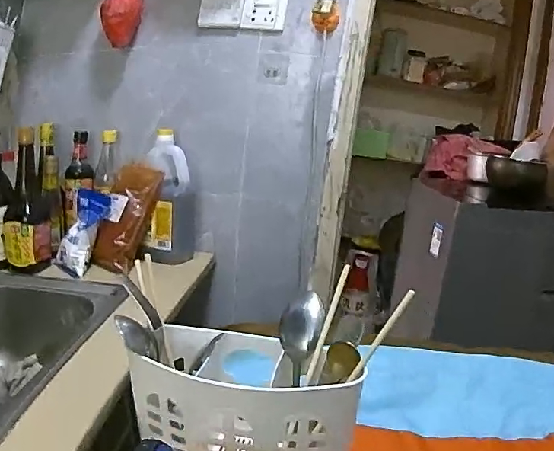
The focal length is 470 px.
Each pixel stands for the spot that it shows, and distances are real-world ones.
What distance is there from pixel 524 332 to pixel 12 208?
147.3 cm

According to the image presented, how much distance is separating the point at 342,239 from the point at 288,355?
1.835m

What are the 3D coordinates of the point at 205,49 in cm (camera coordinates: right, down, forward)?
(-15.4, -35.7, 89.5)

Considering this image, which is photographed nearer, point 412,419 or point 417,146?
point 412,419

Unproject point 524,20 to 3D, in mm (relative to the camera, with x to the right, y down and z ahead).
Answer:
(1108, -1046, 1869)

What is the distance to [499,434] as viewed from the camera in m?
0.437

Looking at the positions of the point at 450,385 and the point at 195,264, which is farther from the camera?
the point at 195,264

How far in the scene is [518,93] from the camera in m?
1.947

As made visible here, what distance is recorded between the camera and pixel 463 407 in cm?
47.9

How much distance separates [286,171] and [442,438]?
0.624 m

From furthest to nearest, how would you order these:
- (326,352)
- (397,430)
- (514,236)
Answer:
(514,236)
(397,430)
(326,352)

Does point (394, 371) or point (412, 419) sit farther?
point (394, 371)

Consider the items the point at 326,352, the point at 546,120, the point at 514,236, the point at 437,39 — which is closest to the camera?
the point at 326,352

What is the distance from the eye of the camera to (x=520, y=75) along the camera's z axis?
193.1 cm

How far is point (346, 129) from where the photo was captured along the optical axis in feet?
3.025

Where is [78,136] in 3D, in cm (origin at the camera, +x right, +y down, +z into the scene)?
(-41.7, -19.5, 90.4)

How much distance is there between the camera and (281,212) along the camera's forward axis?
0.958m

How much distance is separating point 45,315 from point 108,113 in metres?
0.434

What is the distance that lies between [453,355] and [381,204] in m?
1.656

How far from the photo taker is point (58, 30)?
910 millimetres

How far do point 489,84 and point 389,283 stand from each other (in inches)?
43.92

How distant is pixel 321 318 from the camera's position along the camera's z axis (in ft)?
1.214

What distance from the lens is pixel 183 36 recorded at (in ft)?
2.931
